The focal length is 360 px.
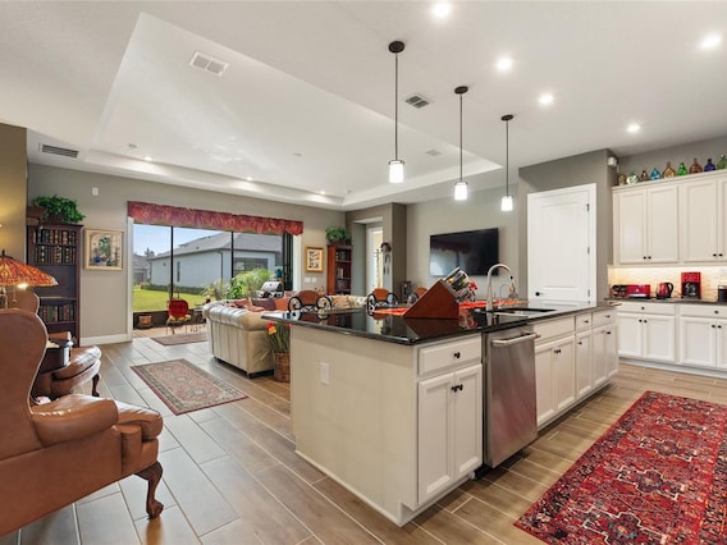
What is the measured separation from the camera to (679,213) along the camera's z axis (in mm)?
4647

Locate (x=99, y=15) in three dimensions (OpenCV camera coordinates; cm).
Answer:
(-174, -169, 231)

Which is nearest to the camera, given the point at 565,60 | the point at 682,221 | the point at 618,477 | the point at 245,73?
the point at 618,477

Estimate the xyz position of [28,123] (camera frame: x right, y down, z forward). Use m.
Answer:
(-3.85, -1.71, 4.02)

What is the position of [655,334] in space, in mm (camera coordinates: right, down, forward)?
(3722, 792, 4632)

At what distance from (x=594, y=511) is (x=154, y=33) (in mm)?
4521

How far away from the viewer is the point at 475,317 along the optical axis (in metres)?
2.45

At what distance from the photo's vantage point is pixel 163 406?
3234mm

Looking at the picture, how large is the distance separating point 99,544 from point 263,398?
6.37 ft

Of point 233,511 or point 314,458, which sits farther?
point 314,458

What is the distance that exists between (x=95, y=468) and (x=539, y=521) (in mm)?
2063

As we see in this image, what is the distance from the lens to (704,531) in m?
1.71

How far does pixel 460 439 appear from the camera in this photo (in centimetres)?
191

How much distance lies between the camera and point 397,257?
8.83 meters

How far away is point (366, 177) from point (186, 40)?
452cm

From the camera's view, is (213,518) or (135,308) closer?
(213,518)

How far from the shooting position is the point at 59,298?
523cm

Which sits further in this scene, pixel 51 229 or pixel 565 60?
pixel 51 229

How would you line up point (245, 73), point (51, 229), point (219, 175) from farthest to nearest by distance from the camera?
point (219, 175), point (51, 229), point (245, 73)

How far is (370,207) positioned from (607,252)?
5.49 meters

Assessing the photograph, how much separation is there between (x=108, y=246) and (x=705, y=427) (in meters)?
8.17

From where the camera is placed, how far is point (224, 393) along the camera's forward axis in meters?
3.60

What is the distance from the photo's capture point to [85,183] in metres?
6.05
